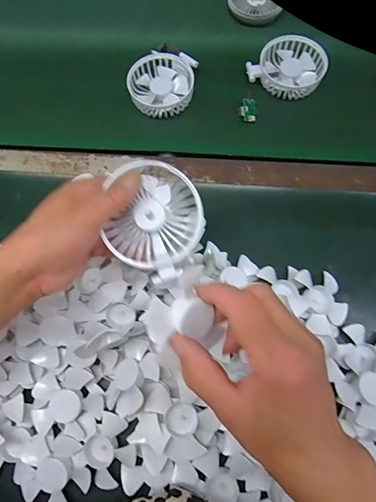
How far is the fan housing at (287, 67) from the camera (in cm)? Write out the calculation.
Opposite edges: (245, 67), (328, 67)
Physical size ≈ 11.8 cm
Size in pixels = 328 − 245 = 83 px
Focal length ≈ 340 px
Depth = focal length × physical size / size in pixels = 340 × 11.8 / 83 = 48.3 cm
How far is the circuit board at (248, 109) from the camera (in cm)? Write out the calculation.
Opposite edges: (247, 98), (247, 123)
Physical size ≈ 3.4 cm
Size in pixels = 123 − 98 = 25 px
Depth = focal length × physical size / size in pixels = 340 × 3.4 / 25 = 46.2 cm
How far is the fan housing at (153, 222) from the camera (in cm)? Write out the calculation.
Opposite edges: (156, 159), (156, 284)
Physical size ≈ 11.2 cm
Size in pixels = 284 − 159 = 125 px
Depth = focal length × physical size / size in pixels = 340 × 11.2 / 125 = 30.5 cm
